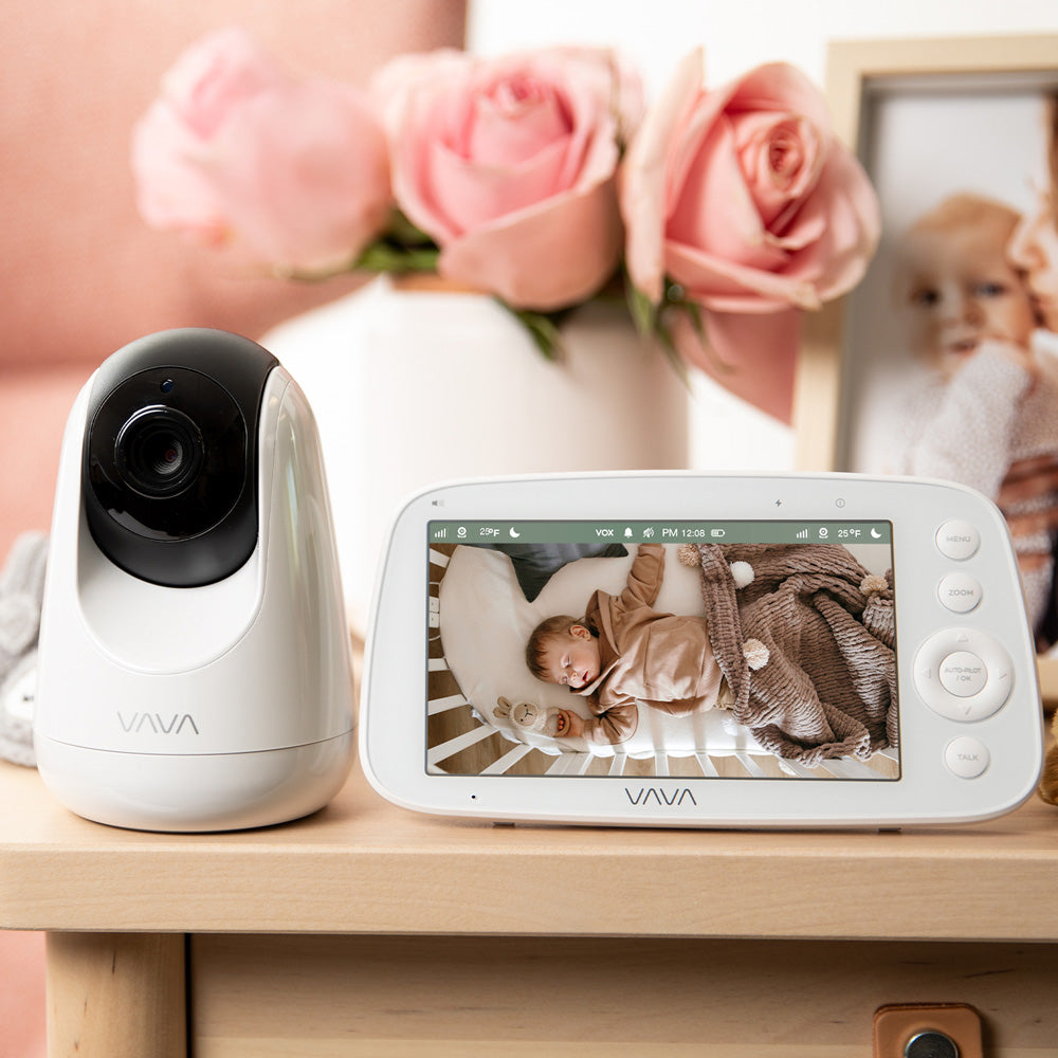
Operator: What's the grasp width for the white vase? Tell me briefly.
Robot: Measured across, the white vase comes to 11.9 cm.
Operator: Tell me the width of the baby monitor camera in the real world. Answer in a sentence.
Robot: The real-world width of the baby monitor camera is close to 6.7 cm.
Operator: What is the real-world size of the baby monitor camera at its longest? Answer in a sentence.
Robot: Based on the photo, the length of the baby monitor camera is estimated at 11.5 cm.
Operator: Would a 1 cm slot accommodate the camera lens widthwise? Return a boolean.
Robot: false
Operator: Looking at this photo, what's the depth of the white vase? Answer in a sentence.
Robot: Measured from the camera, the white vase is 47.1 cm away.
